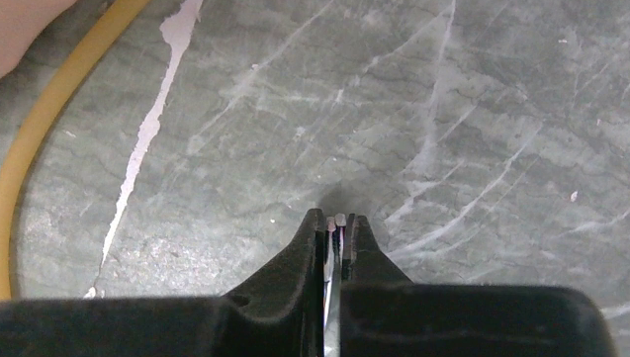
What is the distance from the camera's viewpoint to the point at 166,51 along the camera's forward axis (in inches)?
5.89

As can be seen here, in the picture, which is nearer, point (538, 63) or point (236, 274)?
point (538, 63)

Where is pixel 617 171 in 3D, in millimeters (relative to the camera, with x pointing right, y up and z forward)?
(108, 2, 142)

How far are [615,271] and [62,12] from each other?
21.5cm

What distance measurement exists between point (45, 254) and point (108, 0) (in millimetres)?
93

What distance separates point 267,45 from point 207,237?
7.1 centimetres

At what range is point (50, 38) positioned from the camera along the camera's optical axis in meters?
0.15

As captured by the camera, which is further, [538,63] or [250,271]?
[250,271]

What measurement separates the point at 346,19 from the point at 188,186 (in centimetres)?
8.0

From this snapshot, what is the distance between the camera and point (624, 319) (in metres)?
0.15

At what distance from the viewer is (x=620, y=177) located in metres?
0.14

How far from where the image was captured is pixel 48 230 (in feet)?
0.54

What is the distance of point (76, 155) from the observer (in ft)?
0.52

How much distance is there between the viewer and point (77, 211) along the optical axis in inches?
6.34

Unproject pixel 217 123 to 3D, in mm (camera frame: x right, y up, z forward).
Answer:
(-33, 19, 152)

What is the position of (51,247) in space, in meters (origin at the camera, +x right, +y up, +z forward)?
(-0.094, -0.025, 0.164)

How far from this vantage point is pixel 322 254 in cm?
10.3

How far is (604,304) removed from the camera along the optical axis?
0.15m

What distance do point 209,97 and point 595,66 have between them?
5.27 inches

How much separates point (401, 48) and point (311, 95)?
0.113ft
